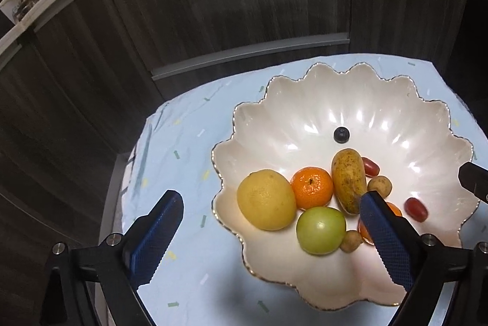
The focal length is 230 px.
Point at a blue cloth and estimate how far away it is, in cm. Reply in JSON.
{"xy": [203, 299], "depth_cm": 18.5}
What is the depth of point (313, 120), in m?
0.30
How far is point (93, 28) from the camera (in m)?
0.42
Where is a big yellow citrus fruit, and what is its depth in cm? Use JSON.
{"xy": [266, 202], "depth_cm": 19.2}
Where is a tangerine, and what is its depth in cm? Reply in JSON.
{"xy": [311, 184], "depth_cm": 21.7}
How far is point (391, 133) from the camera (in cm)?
27.2
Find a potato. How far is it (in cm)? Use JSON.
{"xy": [348, 177], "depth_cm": 20.4}
